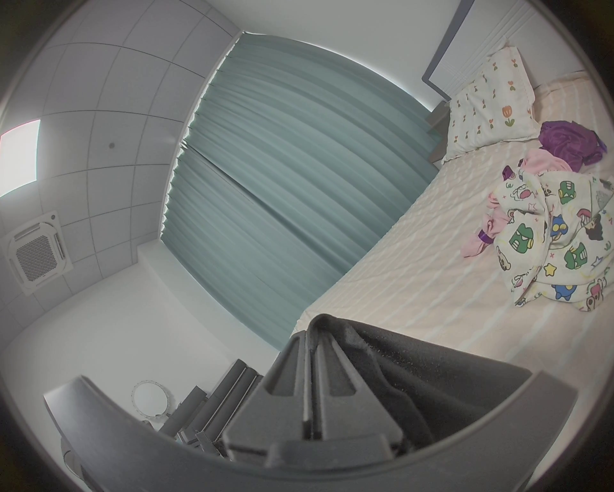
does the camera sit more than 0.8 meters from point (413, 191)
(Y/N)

Y

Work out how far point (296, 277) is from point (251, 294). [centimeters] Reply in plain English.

Between point (296, 277) and point (251, 294), the distance is 74.1 centimeters.

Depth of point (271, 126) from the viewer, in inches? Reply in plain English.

Along the camera's viewing axis, point (271, 126) is 52.8 inches out.

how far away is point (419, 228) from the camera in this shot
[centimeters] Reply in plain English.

The range from the camera to point (419, 228) is 67.1 centimeters.

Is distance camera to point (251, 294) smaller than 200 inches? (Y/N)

Y

